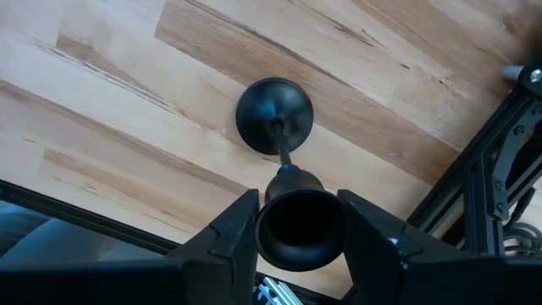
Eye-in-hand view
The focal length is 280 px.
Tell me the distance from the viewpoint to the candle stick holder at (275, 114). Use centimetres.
about 23 centimeters
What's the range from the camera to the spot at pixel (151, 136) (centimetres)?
about 25 centimeters
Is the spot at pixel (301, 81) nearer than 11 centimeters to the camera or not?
no
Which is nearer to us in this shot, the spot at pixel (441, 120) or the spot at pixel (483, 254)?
the spot at pixel (483, 254)
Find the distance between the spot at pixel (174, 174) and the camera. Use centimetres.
about 26 centimeters
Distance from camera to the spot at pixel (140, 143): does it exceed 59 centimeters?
no
